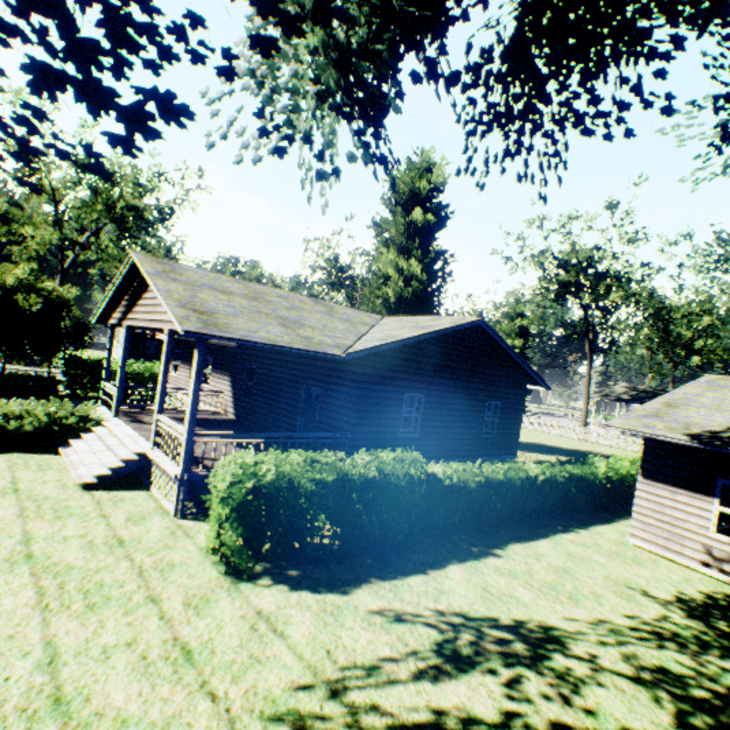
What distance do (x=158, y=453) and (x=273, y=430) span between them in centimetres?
572

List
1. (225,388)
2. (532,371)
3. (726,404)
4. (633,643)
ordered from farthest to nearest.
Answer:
(225,388)
(532,371)
(726,404)
(633,643)

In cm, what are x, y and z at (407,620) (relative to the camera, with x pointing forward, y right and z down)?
(749, 75, 448)

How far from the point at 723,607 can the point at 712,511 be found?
275 centimetres

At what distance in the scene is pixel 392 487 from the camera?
33.2ft

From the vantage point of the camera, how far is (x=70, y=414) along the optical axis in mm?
15959

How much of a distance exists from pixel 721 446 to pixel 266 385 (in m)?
15.3

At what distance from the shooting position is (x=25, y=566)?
786 centimetres

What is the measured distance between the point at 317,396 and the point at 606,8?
29.0 meters

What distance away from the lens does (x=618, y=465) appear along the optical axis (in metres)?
17.1

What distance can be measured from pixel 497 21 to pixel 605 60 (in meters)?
2.39

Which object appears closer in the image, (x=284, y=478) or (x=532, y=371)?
(x=284, y=478)

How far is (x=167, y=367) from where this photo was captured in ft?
41.5

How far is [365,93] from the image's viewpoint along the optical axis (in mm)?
8060

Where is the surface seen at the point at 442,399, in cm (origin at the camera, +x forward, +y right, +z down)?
(1648, 300, 133)

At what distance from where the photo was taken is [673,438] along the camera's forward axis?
11.2m

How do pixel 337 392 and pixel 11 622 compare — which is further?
pixel 337 392

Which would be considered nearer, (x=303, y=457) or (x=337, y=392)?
(x=303, y=457)

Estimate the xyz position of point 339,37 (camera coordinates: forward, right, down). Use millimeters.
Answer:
(7670, -421, -5583)

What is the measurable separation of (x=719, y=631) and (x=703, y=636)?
0.65 metres

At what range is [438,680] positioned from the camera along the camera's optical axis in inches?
239

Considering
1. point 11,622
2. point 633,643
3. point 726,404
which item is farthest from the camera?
point 726,404

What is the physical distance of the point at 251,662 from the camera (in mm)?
6056
